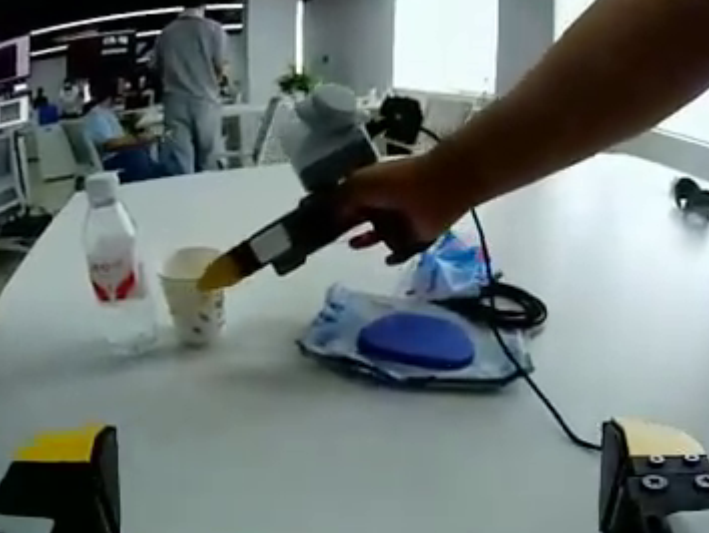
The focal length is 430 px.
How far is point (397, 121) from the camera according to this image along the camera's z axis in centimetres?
261.9

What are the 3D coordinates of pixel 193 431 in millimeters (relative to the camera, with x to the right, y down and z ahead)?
(-125, 130, 297)

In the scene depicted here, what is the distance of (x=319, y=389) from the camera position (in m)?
0.352

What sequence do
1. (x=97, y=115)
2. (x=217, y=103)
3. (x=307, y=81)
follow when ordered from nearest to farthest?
(x=97, y=115), (x=217, y=103), (x=307, y=81)

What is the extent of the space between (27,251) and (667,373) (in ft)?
10.630

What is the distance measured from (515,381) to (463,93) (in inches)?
150.18

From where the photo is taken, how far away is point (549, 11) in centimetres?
246.1

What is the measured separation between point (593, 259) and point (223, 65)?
262.1 cm

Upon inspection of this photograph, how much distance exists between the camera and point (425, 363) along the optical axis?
376 mm

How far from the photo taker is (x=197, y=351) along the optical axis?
1.286 feet

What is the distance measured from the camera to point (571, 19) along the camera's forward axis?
7.673 ft

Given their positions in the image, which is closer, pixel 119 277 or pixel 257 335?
pixel 119 277

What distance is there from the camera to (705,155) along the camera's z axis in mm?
1691

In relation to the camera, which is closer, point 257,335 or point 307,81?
point 257,335

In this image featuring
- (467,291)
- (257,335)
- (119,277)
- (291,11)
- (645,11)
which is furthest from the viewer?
(291,11)

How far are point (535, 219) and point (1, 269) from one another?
9.861 feet

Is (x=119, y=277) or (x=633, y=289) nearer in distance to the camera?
(x=119, y=277)

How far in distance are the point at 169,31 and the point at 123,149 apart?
0.828 m

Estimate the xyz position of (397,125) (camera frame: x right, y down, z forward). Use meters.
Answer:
(0.282, -0.912, 2.636)

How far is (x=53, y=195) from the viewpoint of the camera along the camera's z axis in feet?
10.681

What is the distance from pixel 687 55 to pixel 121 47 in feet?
11.926

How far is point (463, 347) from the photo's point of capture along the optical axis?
388mm

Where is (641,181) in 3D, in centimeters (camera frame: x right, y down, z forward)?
(97.6, -27.8, 117.8)
